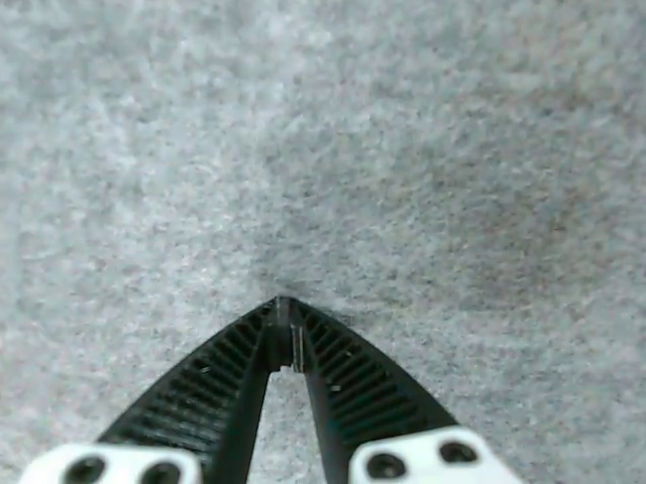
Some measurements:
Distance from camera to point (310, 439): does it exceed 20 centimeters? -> no
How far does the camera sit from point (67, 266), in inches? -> 4.4 inches
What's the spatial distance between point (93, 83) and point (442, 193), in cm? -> 7.7 centimeters
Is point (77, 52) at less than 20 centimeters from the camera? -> yes
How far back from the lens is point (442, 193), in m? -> 0.103 meters
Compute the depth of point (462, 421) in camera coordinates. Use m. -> 0.136 meters
